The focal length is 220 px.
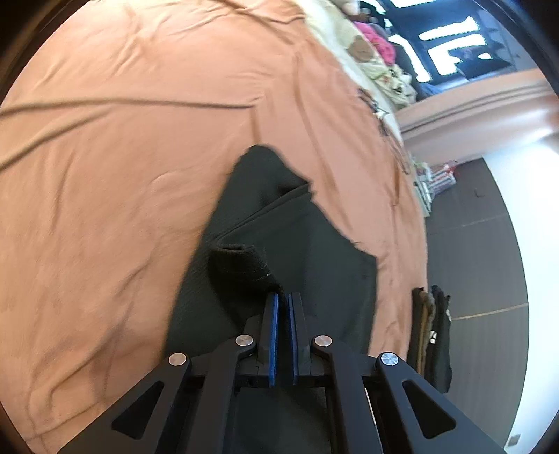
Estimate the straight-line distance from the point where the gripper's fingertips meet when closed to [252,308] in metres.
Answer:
0.03

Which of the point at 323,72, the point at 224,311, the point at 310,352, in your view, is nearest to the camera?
the point at 310,352

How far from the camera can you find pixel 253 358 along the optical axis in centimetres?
7.1

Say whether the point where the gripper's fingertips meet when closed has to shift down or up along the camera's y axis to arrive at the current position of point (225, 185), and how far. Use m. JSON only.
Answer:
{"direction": "up", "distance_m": 0.083}

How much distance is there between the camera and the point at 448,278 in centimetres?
120.4

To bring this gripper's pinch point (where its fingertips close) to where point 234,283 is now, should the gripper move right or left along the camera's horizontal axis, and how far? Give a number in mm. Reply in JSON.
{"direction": "left", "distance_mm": 32}

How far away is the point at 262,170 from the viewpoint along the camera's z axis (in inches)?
7.86

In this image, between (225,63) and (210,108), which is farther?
(225,63)

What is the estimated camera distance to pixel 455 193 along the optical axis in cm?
134.4

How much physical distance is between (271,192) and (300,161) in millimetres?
100

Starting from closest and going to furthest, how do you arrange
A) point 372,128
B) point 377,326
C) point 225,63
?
point 225,63, point 377,326, point 372,128

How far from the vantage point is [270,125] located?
0.25 metres

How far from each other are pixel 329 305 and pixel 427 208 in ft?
5.44

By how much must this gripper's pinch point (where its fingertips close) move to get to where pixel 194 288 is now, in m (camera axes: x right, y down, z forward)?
(-0.061, -0.003, 0.008)

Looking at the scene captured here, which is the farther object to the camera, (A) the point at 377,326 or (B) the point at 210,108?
(A) the point at 377,326

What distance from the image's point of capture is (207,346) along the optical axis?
0.433 ft

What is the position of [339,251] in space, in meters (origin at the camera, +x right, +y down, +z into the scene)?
(0.072, 0.011, 0.263)

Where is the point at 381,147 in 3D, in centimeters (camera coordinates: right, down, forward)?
(28.2, -26.8, 52.1)

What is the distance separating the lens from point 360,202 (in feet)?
1.22

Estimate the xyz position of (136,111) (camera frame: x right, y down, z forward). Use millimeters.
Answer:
(-126, -114, 127)

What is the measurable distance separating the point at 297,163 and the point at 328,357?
24.5 centimetres

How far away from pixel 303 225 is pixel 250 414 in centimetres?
18.7

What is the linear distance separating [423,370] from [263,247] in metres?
0.55

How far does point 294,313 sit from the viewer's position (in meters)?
0.10

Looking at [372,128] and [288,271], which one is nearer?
[288,271]

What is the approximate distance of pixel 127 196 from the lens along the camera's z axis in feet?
0.39

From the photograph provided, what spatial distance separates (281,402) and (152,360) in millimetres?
116
